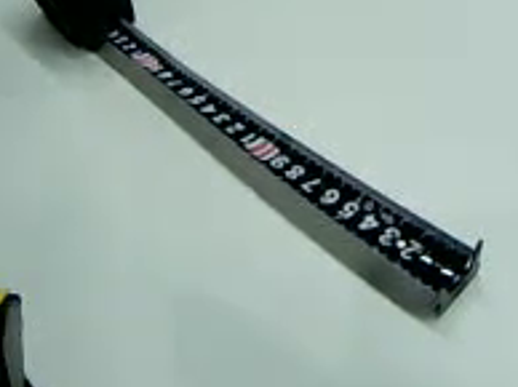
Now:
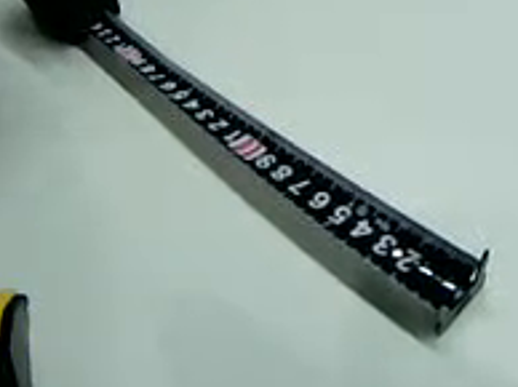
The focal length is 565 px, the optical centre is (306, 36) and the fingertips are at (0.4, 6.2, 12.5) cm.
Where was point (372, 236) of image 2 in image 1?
[378, 228]
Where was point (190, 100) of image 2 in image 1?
[207, 104]
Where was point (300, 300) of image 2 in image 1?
[307, 288]
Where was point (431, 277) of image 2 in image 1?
[432, 265]
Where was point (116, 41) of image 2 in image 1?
[132, 48]
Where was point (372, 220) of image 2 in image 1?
[378, 214]
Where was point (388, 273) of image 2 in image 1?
[393, 261]
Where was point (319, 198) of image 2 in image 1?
[329, 195]
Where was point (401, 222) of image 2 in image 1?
[404, 216]
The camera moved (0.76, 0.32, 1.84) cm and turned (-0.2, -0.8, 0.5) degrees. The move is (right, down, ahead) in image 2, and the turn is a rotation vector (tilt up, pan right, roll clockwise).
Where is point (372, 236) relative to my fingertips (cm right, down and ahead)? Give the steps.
Same point in image 1: (378, 228)
Lens distortion: small
With the camera's turn undone = (378, 228) rotated by (0.2, 0.8, -0.5) degrees = (388, 225)
Shift in x = 388 - 372 = 16 px
Pixels from centre = 388 - 306 = 82 px
Depth = (focal length × move right - pixels from centre × move ahead) / shift = (565 × 0.76 - 82 × 1.84) / 16 = (429.4 - 150.88) / 16 = 278.52 / 16 = 17.4 cm
Right of the camera ≈ 2.1 cm
Down from the camera ≈ 6.5 cm
From the fingertips = (right, down, depth) - fingertips = (2.1, 6.5, 17.4) - (0.4, 6.2, 12.5) = (1.7, 0.3, 4.9) cm
Is that point where the fingertips would close? no
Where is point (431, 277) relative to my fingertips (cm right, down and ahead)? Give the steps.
Same point in image 1: (432, 265)
Lens distortion: large, but it mostly cancels out here
With the camera's turn undone = (432, 265) rotated by (0.2, 0.8, -0.5) degrees = (442, 262)
Shift in y = 262 - 277 = -15 px
Pixels from centre = 262 - 36 = 226 px
Depth = (focal length × move down - pixels from centre × move ahead) / shift = (565 × 0.32 - 226 × 1.84) / (-15) = (180.8 - 415.84) / (-15) = -235.04 / (-15) = 15.7 cm
Right of the camera ≈ 3.8 cm
Down from the camera ≈ 7.3 cm
From the fingertips = (right, down, depth) - fingertips = (3.8, 7.3, 15.7) - (0.4, 6.2, 12.5) = (3.4, 1.1, 3.2) cm
Is that point where the fingertips would close? no
